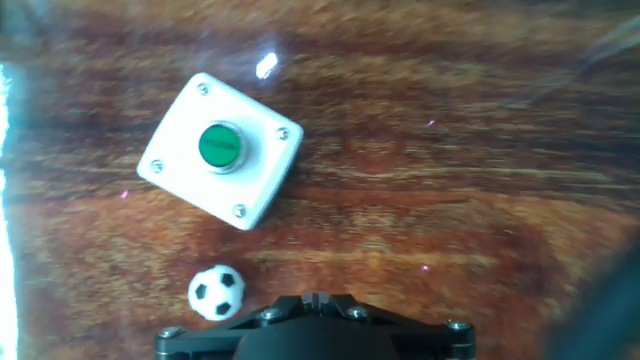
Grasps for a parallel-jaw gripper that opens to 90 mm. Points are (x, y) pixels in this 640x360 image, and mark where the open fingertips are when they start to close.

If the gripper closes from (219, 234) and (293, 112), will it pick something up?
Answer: Yes

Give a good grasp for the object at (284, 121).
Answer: [[182, 214], [270, 98]]

